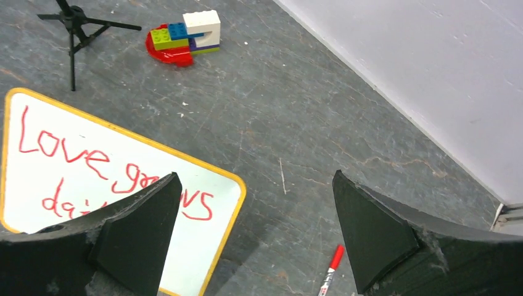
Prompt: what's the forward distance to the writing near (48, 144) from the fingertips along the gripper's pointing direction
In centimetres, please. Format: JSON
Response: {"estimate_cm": 12.4}

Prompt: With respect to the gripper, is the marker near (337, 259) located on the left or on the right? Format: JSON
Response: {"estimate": "right"}

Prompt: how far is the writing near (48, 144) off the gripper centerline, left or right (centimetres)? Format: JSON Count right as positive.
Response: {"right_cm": -25.4}

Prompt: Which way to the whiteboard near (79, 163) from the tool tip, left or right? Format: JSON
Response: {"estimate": "left"}

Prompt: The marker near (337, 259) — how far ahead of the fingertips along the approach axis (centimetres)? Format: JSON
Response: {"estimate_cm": 5.7}

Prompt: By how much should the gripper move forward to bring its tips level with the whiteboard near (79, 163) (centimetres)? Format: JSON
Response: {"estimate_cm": 10.8}

